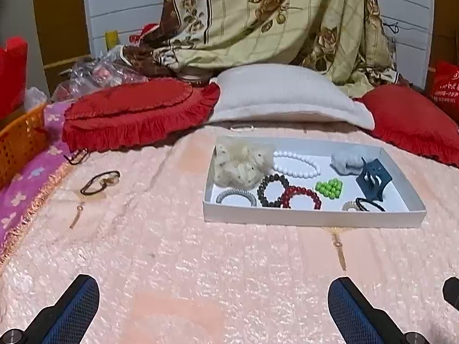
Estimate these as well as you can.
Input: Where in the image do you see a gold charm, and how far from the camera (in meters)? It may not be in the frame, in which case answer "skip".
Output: (78, 213), 0.40 meters
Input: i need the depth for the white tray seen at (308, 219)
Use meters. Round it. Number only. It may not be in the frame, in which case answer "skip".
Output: 0.35
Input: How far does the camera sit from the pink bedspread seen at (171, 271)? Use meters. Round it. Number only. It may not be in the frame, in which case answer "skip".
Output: 0.32
